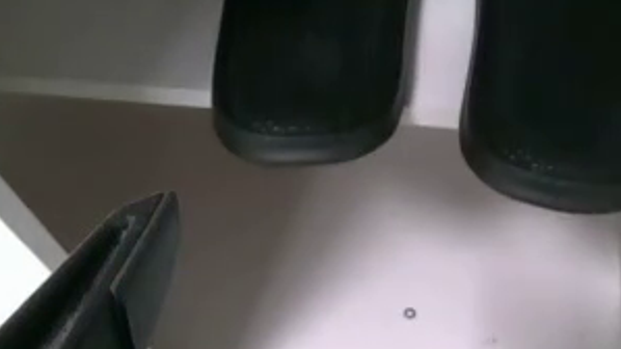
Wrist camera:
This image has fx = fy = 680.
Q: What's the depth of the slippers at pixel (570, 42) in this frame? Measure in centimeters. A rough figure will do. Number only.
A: 25
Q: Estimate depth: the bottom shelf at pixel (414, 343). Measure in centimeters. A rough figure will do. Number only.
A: 43
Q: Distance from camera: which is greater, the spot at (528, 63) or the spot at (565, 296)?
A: spot at (565, 296)
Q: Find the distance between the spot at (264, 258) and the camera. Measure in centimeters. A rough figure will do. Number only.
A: 48
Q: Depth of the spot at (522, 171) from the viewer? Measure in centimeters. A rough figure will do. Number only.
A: 23
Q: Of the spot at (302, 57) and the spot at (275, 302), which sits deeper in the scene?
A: spot at (275, 302)
